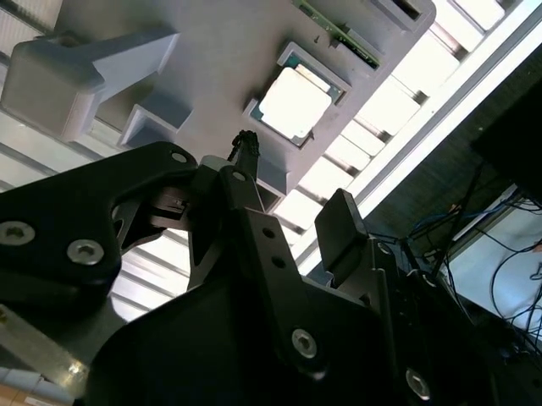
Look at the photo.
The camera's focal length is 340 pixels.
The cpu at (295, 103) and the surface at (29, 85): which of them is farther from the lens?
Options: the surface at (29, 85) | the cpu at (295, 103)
the cpu at (295, 103)
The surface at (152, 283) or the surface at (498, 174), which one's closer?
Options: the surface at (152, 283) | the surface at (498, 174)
the surface at (152, 283)
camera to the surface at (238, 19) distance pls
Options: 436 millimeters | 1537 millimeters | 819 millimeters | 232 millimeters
232 millimeters
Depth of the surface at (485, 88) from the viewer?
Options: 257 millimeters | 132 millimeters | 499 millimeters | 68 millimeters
257 millimeters
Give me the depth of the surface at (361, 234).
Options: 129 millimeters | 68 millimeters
129 millimeters
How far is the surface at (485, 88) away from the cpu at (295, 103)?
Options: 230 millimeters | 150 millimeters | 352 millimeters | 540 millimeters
150 millimeters
